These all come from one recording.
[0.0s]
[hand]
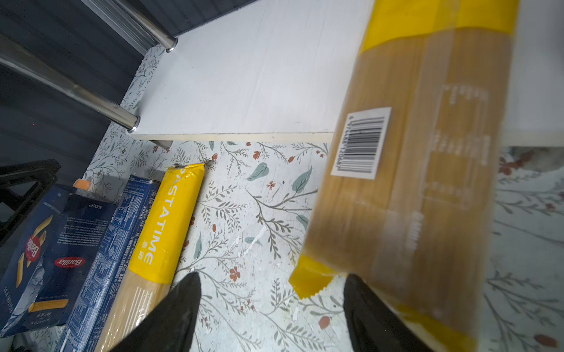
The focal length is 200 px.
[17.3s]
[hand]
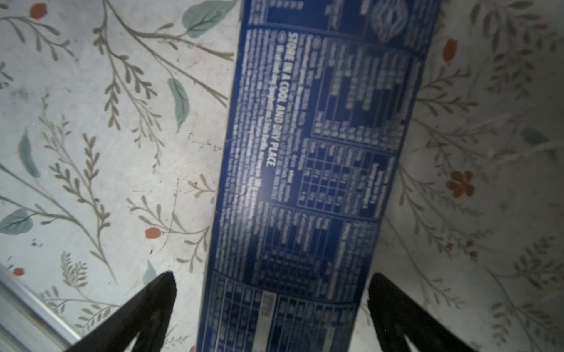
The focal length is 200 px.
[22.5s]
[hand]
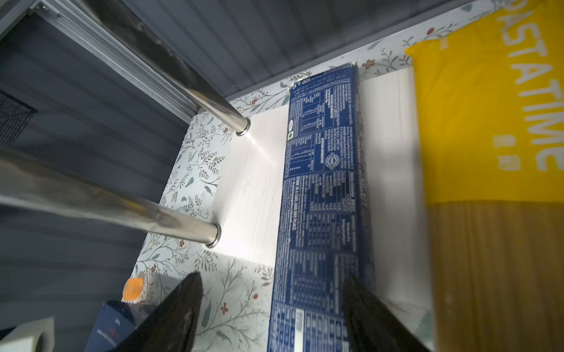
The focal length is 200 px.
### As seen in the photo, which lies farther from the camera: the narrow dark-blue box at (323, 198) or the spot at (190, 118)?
the spot at (190, 118)

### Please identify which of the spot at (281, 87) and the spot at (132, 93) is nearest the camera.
the spot at (281, 87)

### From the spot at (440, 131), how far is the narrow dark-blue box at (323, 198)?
3.8 inches

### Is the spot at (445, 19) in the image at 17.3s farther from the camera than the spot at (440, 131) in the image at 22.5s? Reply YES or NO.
NO

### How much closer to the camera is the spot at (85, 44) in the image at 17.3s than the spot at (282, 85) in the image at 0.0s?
3.4 inches

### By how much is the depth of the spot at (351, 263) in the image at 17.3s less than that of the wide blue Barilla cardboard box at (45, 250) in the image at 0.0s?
8.9 inches

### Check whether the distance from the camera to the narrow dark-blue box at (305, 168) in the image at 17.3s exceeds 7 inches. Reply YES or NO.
NO

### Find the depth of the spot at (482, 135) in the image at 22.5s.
5.0 inches

